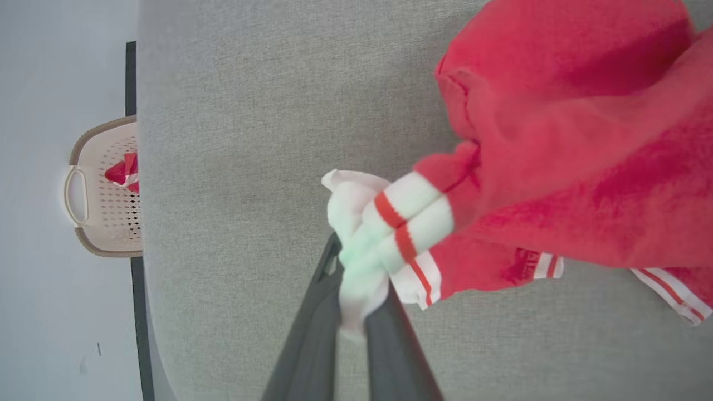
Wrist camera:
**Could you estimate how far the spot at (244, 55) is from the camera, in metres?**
Maybe 0.237 m.

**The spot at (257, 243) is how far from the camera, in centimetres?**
Estimated at 22.0 cm.

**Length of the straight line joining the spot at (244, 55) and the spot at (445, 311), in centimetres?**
It's about 26.4 cm.

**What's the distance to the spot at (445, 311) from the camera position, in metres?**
Estimated at 0.190 m.

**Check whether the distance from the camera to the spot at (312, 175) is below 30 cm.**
Yes.

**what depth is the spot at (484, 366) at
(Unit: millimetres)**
189 mm or so.

